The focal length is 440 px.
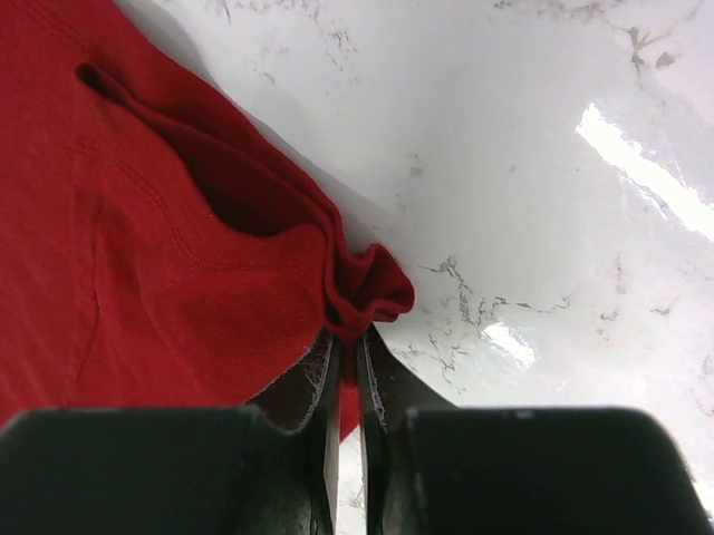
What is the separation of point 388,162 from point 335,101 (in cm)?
2.2

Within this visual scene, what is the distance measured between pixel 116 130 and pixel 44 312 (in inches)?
4.46

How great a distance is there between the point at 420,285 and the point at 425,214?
0.078 feet

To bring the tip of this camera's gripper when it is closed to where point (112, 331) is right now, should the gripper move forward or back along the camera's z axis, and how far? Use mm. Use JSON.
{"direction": "forward", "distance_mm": 38}

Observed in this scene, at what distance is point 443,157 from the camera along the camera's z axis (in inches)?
4.68

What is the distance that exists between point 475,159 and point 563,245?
0.034m

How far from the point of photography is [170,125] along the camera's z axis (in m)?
0.136

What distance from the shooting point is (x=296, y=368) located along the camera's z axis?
10.0cm

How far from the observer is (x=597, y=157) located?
107 mm

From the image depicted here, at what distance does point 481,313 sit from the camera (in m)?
0.136

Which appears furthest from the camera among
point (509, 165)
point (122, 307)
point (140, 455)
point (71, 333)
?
point (71, 333)

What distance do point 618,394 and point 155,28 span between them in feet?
0.586

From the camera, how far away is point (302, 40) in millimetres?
117

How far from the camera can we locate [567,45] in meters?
0.099

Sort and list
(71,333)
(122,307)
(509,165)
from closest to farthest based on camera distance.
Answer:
1. (509,165)
2. (122,307)
3. (71,333)

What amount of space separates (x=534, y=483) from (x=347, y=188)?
0.109 meters

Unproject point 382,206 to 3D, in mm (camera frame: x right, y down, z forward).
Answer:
(8, -19, 131)

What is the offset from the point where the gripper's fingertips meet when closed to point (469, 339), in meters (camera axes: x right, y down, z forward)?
(0.039, 0.002, -0.008)

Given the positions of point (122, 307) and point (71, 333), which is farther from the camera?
point (71, 333)

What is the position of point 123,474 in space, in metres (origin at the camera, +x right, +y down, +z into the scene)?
(-0.017, 0.015, 0.031)

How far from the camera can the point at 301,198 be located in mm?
134

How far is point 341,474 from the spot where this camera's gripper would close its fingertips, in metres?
0.084

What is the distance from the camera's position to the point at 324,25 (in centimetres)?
11.3

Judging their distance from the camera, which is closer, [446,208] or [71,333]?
[446,208]

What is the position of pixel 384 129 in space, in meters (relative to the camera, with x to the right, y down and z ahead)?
(0.008, -0.038, 0.121)

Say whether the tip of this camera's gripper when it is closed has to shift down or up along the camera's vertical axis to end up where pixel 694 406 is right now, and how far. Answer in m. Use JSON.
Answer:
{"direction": "down", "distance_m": 0.020}

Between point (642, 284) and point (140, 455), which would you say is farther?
point (642, 284)
